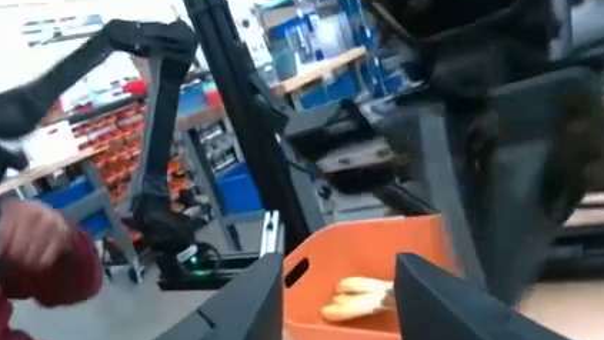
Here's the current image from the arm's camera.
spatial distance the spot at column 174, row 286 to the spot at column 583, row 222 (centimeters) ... 56
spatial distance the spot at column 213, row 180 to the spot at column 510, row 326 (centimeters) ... 211
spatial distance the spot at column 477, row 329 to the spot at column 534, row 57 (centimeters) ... 13
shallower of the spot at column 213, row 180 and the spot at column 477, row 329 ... spot at column 477, row 329
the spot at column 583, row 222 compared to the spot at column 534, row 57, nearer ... spot at column 534, row 57
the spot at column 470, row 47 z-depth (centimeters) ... 18
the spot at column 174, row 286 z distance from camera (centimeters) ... 71
